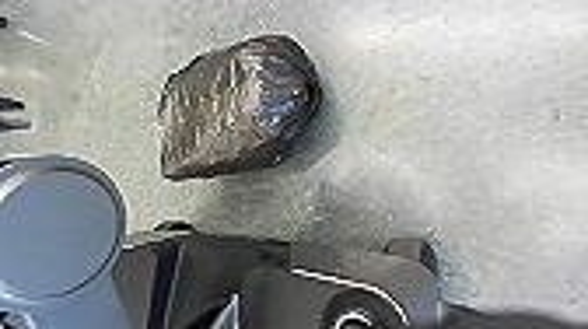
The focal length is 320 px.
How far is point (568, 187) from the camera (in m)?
0.48
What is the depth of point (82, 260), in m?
0.28
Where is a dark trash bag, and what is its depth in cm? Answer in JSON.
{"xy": [243, 99], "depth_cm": 56.1}
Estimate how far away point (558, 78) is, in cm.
49.7
